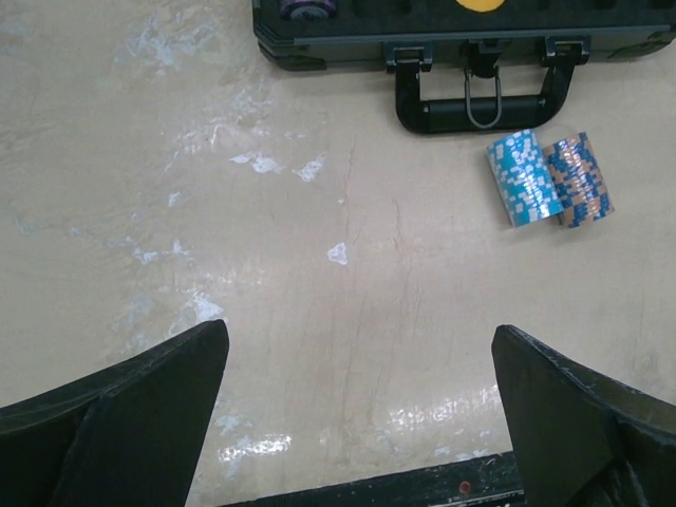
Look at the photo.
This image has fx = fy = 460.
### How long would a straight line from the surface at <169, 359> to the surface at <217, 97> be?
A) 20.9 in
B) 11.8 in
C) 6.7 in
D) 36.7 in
B)

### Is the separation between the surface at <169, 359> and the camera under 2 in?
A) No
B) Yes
A)

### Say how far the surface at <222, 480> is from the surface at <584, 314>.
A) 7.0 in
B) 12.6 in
B)

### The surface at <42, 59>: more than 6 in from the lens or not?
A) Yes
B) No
A)

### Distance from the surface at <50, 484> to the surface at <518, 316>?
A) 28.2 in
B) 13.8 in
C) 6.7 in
B)

